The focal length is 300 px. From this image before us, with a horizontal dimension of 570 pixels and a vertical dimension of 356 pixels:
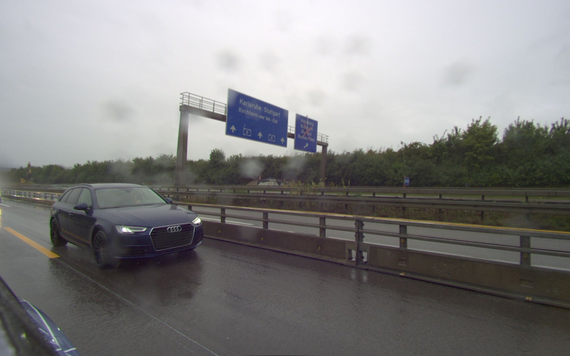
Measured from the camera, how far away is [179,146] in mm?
24702

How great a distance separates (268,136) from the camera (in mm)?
31980

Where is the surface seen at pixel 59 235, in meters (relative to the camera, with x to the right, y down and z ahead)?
(-4.74, 1.23, 6.36)

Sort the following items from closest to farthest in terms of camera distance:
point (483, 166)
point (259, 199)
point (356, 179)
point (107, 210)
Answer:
1. point (107, 210)
2. point (259, 199)
3. point (483, 166)
4. point (356, 179)

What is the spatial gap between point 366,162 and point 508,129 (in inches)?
606

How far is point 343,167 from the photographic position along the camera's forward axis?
40.8 m

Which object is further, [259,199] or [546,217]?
[259,199]

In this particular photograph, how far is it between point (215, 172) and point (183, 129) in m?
36.6

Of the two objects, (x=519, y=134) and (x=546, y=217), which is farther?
(x=519, y=134)

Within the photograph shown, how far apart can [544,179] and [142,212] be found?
116ft

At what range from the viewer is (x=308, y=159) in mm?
48127

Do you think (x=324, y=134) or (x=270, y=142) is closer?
(x=270, y=142)

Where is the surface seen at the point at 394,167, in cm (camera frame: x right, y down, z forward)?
(1414, -118, 3685)

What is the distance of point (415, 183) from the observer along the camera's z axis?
34.7m

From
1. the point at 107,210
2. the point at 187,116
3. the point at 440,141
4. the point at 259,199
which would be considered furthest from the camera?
the point at 440,141

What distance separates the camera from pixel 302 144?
36921mm

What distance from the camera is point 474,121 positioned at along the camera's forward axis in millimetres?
33265

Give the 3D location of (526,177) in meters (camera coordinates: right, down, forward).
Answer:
(24.12, 0.09, 29.10)

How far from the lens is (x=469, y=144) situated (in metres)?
32.5

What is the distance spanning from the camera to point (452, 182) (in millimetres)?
32719

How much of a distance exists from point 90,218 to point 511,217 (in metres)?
12.3

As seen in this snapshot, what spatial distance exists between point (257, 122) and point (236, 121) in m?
2.84

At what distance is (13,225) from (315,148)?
32.7m
